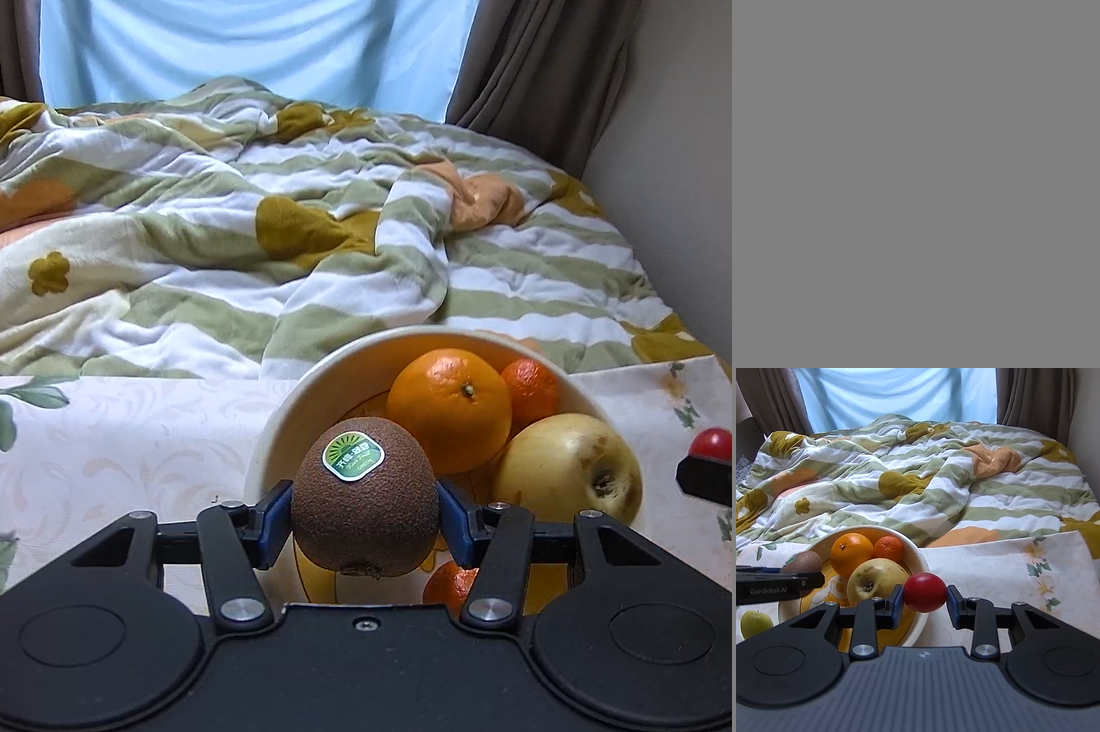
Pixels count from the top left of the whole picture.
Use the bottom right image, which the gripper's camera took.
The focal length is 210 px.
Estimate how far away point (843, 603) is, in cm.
23.8
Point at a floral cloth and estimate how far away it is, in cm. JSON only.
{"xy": [1005, 570], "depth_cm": 25.2}
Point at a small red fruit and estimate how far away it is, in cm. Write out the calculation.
Pixel: (925, 592)
Endpoints: (925, 572), (925, 612)
Apparent size = 612 − 572 = 40 px
Actual size ≈ 2.7 cm
Depth = focal length × actual size / apparent size = 210 × 2.7 / 40 = 14.2 cm
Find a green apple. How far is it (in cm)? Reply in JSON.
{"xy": [756, 623], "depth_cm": 18.6}
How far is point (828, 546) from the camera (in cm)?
27.6
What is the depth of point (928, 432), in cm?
92.1
